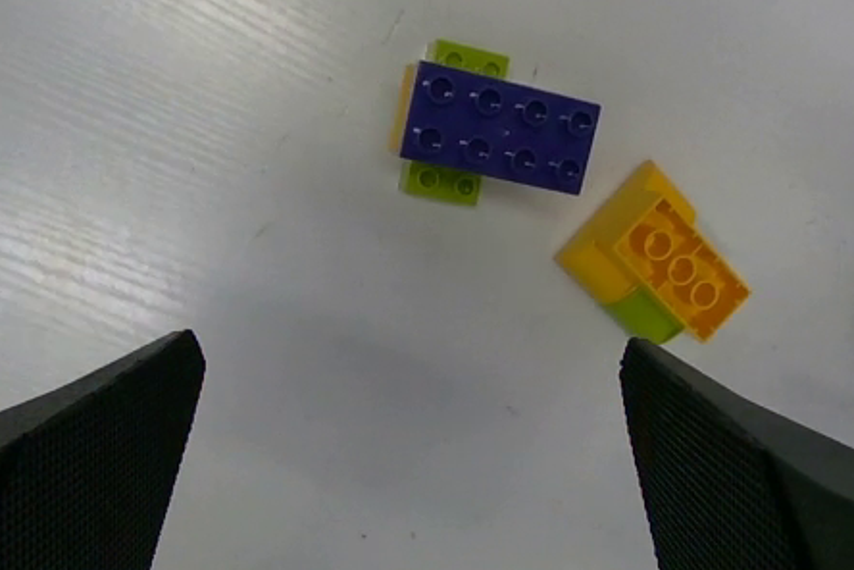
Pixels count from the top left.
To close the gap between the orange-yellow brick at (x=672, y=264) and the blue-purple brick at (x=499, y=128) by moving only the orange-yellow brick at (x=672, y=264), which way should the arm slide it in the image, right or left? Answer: left
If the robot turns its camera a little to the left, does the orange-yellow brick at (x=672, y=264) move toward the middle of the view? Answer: no
